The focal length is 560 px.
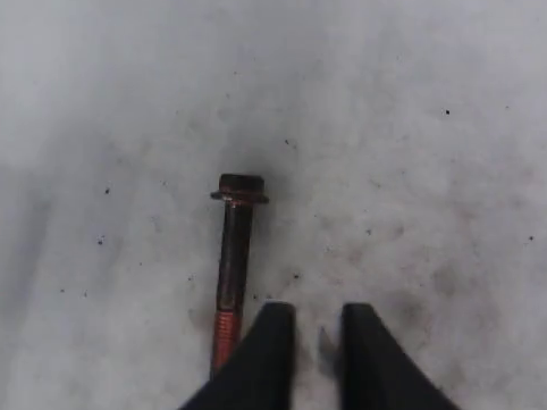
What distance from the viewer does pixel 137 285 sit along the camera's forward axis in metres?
0.201

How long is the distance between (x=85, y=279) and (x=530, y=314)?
15.5cm

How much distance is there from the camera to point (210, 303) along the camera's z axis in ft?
0.653

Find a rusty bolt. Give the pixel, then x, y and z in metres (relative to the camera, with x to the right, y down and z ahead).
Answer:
(233, 253), at (-0.013, 0.016, 0.189)

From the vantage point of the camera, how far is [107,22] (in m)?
0.207

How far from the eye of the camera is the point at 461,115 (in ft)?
0.643

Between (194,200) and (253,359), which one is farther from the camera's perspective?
(194,200)

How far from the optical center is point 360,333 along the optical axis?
3.89 inches

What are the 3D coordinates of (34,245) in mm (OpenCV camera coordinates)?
(-84, 14, 204)

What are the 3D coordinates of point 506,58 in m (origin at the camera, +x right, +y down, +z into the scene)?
(0.084, -0.053, 0.196)

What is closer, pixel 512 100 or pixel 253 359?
pixel 253 359

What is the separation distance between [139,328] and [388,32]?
13.7cm

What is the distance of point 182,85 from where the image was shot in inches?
8.02

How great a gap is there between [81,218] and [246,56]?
83mm

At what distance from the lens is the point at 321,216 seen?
19.8 cm

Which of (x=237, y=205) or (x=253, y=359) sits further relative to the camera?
(x=237, y=205)

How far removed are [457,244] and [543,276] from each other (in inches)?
1.21

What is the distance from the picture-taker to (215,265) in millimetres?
200
